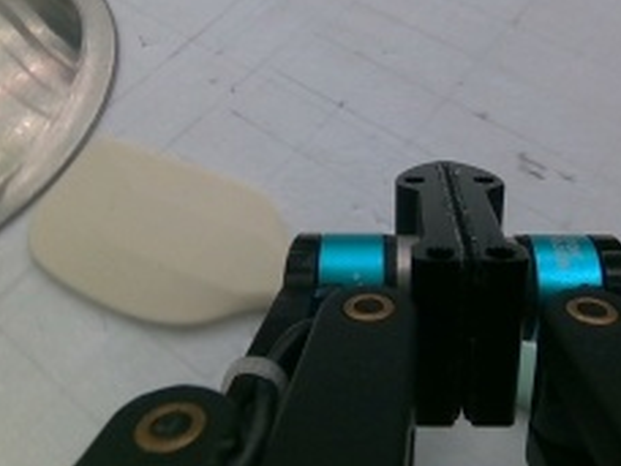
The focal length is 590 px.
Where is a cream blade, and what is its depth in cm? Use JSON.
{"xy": [151, 246], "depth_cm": 14.6}
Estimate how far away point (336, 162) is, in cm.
16.0
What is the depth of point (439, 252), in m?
0.077
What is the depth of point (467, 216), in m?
0.084
